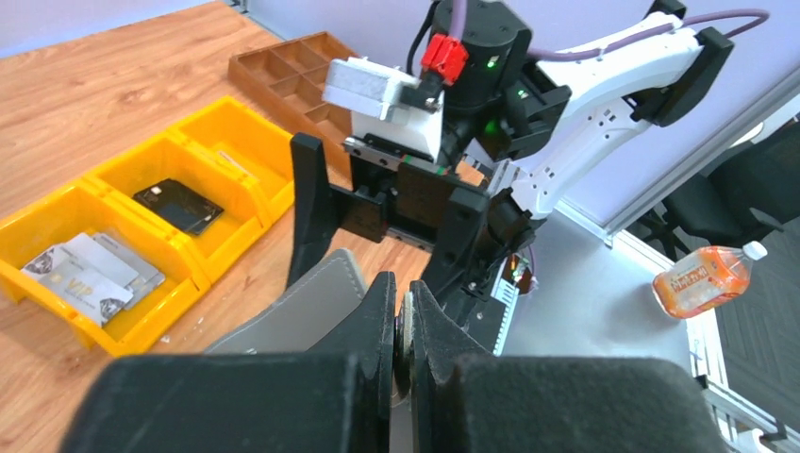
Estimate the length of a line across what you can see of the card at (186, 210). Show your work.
True span: about 9.5 cm
Opposite edges: (149, 188), (210, 224)
Apparent span = sqrt((210 - 149)^2 + (224 - 188)^2) = 71 px
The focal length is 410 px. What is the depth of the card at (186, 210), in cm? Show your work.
Depth = focal length * true span / apparent span = 410 * 9.5 / 71 = 54.9 cm
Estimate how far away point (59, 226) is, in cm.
44.7
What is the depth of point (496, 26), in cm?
27.0
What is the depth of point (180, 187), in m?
0.564
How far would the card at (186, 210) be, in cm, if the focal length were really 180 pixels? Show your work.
Depth = focal length * true span / apparent span = 180 * 9.5 / 71 = 24.1 cm
